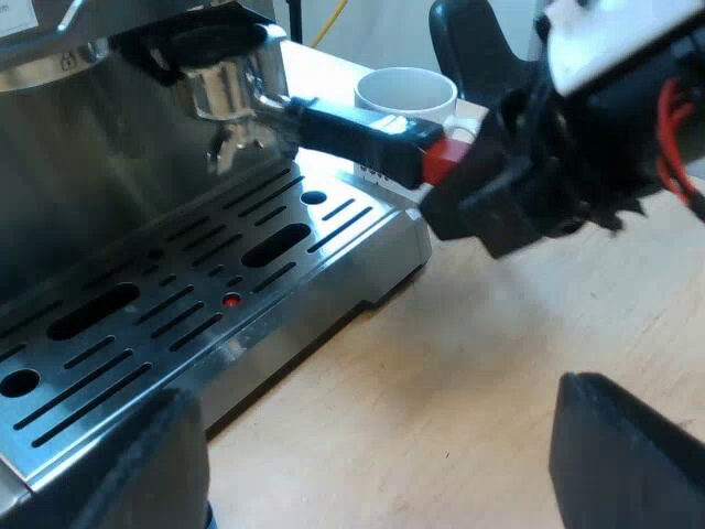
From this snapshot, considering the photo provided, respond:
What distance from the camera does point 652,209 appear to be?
571 millimetres

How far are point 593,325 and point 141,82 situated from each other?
0.330 meters

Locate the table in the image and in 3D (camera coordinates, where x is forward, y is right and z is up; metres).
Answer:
[474,353], at (0.440, 0.074, -0.047)

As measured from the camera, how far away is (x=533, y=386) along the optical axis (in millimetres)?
420

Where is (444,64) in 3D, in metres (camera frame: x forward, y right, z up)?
(1.108, 0.137, 0.358)

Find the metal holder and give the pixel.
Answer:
[232, 88]

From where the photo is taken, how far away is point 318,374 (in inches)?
16.68

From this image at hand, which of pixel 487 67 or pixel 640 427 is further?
pixel 487 67

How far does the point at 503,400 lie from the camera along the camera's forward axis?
0.411 m

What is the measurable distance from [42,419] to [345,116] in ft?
0.676

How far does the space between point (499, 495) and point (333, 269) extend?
16.3 centimetres

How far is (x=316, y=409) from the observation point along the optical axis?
1.319 feet

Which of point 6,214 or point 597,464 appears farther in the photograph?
point 6,214

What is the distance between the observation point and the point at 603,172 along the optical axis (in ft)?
0.781

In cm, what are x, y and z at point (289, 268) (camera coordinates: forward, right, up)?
(41.7, -4.5, 0.8)

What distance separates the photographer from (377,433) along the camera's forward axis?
0.390 metres

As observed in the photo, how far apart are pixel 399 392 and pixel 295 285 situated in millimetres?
92

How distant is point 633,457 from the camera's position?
9.0 centimetres
